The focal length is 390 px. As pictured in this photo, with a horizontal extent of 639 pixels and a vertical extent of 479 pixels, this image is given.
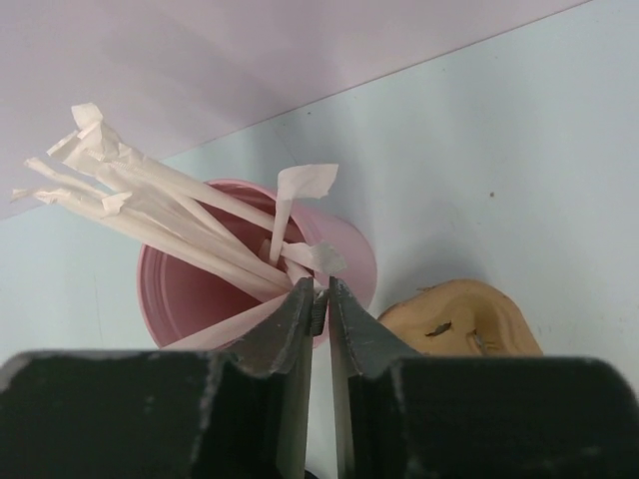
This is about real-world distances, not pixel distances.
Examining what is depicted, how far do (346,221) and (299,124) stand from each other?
0.102 m

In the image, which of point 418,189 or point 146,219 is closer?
point 146,219

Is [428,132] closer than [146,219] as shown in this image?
No

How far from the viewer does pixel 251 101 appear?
1.077 feet

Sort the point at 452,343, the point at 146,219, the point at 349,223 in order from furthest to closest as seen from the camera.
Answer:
the point at 349,223 → the point at 452,343 → the point at 146,219

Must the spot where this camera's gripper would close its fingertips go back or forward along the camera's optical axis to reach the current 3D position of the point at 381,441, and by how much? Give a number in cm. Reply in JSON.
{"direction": "back", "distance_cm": 9.6}

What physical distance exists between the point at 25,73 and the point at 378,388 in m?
0.300

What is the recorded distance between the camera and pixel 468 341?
0.291 m

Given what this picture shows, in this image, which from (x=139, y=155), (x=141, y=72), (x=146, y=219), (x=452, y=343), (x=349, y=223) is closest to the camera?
(x=139, y=155)

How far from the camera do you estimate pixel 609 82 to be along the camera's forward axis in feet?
0.936

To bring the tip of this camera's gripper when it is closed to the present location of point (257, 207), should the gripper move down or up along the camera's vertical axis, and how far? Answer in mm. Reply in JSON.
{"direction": "up", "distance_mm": 37}

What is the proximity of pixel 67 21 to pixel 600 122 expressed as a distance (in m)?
0.353

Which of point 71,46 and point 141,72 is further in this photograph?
point 141,72

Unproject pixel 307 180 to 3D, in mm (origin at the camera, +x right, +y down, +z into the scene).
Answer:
(-7, -27, 169)

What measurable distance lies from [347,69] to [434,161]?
10.2 centimetres

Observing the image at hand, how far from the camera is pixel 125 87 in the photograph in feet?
0.896

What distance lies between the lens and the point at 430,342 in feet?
0.979

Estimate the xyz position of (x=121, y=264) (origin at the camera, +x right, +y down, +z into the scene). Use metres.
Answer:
(-0.212, 0.024, 0.406)

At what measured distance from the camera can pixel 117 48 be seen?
0.773ft

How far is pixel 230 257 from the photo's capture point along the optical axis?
22.9 centimetres

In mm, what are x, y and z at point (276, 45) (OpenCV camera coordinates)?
(-33, -134, 264)

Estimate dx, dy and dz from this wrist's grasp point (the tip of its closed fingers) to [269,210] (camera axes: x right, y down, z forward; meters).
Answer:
(-0.032, -0.036, 0.085)

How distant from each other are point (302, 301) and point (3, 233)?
1.676ft

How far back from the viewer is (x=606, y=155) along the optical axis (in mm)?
283

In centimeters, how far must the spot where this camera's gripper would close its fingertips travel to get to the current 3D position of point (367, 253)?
17.0

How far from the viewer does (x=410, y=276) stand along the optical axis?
0.319m

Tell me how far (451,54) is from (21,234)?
50.0cm
